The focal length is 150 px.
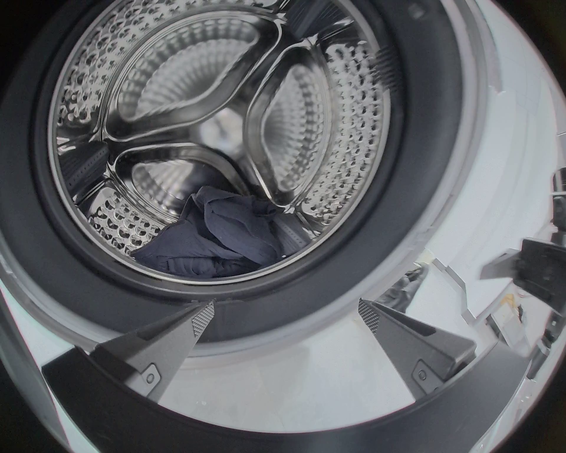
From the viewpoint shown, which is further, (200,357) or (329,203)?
(329,203)

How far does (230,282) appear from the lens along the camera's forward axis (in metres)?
0.17

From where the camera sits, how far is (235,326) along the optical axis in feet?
0.43

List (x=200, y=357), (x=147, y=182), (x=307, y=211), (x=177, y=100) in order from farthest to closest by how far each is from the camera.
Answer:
(x=307, y=211)
(x=147, y=182)
(x=177, y=100)
(x=200, y=357)

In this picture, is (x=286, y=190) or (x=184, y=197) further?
(x=286, y=190)

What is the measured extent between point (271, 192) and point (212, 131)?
194 millimetres

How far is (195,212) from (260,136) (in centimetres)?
18.6

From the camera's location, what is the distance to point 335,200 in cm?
32.3

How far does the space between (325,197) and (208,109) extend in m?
0.30

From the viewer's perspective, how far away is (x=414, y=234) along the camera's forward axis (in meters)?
0.11

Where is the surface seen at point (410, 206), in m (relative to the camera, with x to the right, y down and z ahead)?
(0.113, -0.017, 0.110)

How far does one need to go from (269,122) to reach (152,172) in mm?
260

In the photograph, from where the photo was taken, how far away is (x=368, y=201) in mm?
152

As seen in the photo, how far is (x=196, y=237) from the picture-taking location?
20.0 cm

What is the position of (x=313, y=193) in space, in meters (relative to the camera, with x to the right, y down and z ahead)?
(0.077, -0.082, 0.379)

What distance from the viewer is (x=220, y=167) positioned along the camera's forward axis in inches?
11.47

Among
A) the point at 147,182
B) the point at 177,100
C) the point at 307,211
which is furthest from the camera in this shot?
the point at 307,211

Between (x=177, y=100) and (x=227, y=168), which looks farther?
(x=227, y=168)

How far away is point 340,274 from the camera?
0.503 ft

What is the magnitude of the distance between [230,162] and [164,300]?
0.871 feet

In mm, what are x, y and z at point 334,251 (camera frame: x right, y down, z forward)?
(61, 30, 175)

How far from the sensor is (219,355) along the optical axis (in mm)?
116

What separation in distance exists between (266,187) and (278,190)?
0.127 feet
